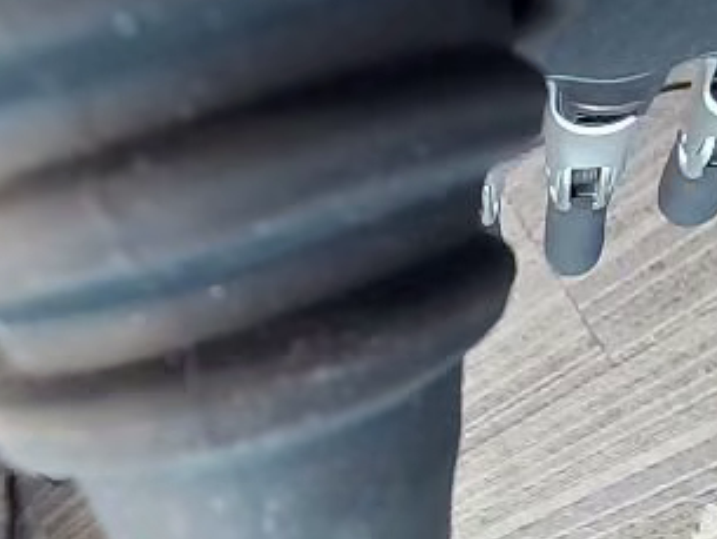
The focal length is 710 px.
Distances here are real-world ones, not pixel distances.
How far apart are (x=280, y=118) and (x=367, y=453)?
0.085 ft

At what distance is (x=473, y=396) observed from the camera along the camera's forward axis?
71.3cm

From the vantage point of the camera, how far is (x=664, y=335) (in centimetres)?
63.1

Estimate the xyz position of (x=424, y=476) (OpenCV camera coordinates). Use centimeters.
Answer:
(0.6, 1.8, 6.0)

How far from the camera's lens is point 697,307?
61.8 centimetres

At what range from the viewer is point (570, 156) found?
0.186 meters

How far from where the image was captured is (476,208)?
62 millimetres

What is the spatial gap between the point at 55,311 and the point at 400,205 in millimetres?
26

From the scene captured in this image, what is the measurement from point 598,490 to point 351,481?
680mm

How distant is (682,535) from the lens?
63.1 cm

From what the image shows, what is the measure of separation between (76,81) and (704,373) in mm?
666

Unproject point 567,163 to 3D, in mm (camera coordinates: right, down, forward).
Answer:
(54, -27, 189)

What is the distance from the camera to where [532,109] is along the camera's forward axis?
6.2 cm

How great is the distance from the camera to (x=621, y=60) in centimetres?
11.2

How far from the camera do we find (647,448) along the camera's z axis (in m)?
0.642

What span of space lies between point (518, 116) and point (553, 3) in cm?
1.4

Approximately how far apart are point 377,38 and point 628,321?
642 millimetres

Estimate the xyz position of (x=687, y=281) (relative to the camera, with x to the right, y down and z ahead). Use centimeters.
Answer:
(28.5, 1.2, 62.1)
